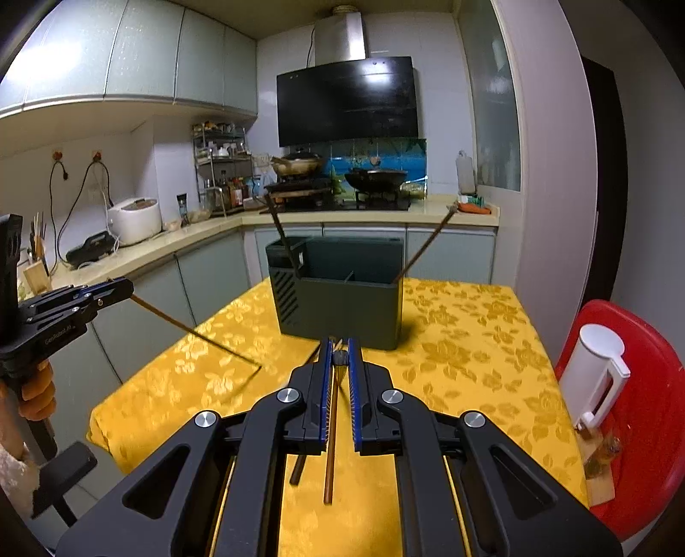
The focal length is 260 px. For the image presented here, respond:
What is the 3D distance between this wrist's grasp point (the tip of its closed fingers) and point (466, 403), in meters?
0.250

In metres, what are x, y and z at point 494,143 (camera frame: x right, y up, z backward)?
(0.685, 0.613, -0.907)

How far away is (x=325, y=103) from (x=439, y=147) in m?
0.718

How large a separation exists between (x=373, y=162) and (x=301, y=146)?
1.940 ft

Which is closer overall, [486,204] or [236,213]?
[486,204]

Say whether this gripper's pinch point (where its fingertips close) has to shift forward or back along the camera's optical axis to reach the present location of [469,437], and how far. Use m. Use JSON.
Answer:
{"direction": "back", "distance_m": 0.077}

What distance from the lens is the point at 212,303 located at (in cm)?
110.3

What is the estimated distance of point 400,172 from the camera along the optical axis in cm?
117.2

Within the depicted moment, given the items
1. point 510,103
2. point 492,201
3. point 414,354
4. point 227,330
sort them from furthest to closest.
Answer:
point 492,201 → point 510,103 → point 227,330 → point 414,354

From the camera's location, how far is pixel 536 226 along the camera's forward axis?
64.4 centimetres

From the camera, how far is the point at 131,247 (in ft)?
3.035

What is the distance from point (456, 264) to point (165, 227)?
4.659 ft

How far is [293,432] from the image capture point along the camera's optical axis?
0.062 metres

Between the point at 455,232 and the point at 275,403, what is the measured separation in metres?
1.069

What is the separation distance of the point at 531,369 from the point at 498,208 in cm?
79.6

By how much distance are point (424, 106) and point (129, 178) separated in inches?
69.94

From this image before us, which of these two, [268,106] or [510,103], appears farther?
[268,106]

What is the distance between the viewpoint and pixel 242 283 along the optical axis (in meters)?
1.327

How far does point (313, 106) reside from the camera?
4.317 feet

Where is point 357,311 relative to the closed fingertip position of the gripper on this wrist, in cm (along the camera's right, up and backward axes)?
(2.4, -0.9, -26.2)

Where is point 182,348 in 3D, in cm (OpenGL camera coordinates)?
(-29.7, -12.7, -42.3)

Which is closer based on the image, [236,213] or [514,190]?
[514,190]

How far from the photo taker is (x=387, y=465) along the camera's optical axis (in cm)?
21.9

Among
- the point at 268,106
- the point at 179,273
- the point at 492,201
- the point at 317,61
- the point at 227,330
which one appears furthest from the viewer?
the point at 268,106

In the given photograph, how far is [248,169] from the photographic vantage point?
5.497 feet

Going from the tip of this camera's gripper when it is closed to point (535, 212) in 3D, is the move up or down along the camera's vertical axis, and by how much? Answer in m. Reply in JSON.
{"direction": "up", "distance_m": 0.250}

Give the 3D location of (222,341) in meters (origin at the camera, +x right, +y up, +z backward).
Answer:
(-0.219, -0.112, -0.448)
